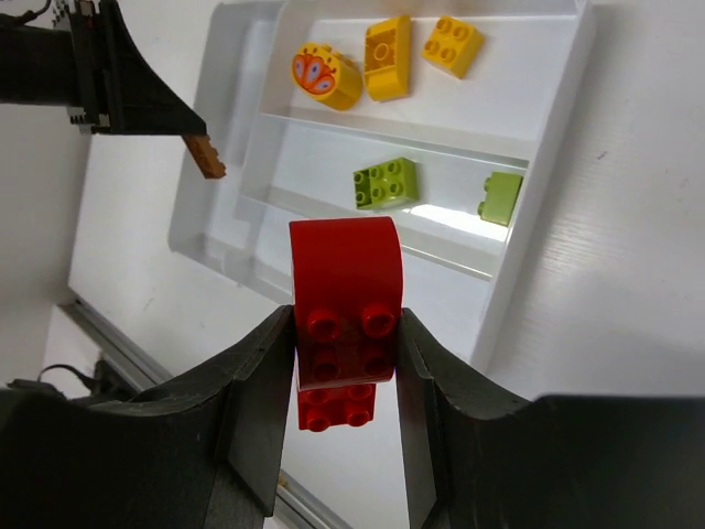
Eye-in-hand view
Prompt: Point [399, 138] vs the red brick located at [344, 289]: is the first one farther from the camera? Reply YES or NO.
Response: YES

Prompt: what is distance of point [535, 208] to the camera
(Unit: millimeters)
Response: Its depth is about 279 mm.

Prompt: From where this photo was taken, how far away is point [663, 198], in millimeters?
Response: Its depth is about 246 mm.

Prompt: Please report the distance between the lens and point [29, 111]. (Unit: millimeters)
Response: Roughly 648 mm.

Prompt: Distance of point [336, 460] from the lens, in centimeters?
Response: The depth is 38.2 cm.

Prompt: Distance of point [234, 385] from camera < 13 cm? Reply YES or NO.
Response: YES

